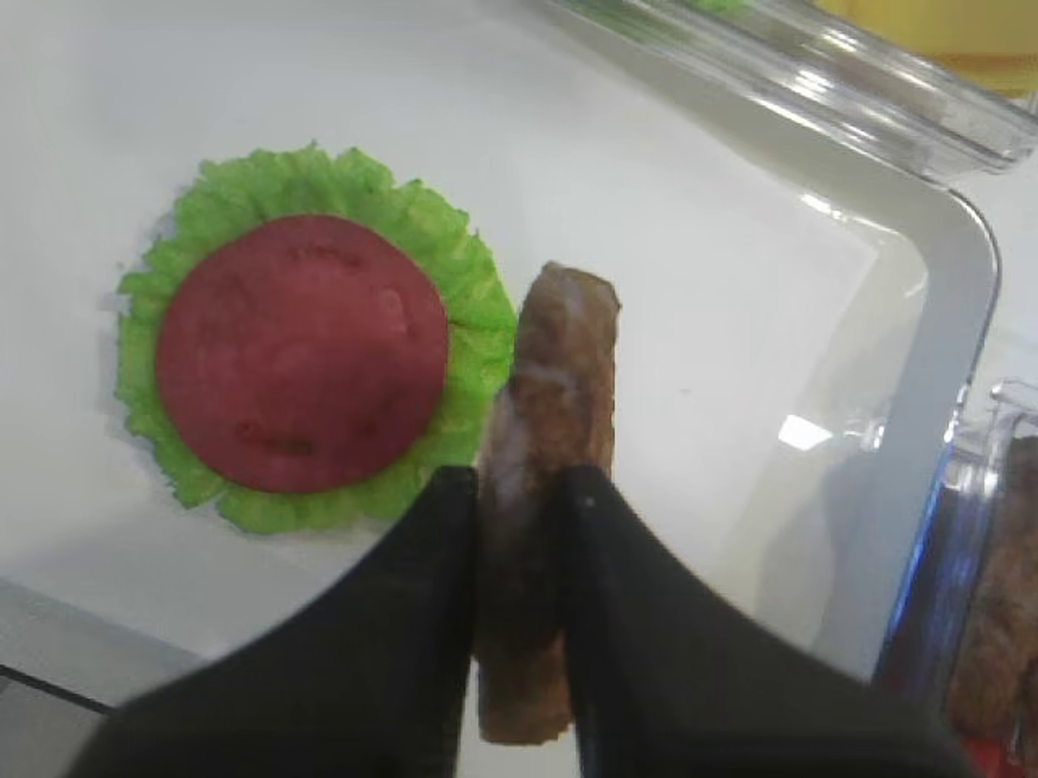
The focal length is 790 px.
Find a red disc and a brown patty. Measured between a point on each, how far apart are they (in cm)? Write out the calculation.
Red disc: at (300, 350), depth ≈ 23.2 cm
Brown patty: at (544, 470), depth ≈ 11.6 cm
Gap in the image plane ≈ 7.1 cm
Depth gap = 23.2 − 11.6 = 11.6 cm
Total distance = √(gap in the image plane² + depth gap²) = √(7.1² + 11.6²) = 13.6 cm
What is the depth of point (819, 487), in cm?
28.3
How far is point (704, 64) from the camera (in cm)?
27.1
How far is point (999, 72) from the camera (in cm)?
26.0
